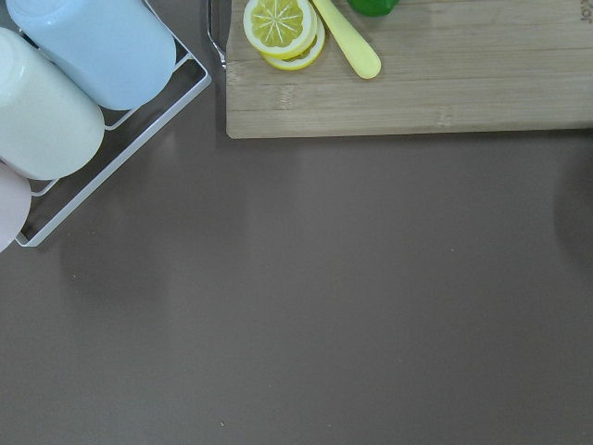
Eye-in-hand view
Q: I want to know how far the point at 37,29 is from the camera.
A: around 23.2 centimetres
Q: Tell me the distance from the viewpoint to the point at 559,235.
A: around 36.4 centimetres
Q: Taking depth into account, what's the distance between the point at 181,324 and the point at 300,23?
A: around 27.5 centimetres
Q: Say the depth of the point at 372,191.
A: around 37.5 centimetres
